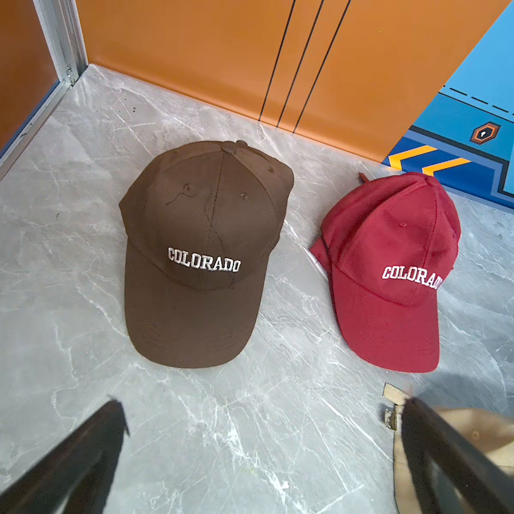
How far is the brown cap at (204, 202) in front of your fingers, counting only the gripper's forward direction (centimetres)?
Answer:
20.3
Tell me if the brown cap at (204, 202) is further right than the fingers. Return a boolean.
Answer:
False
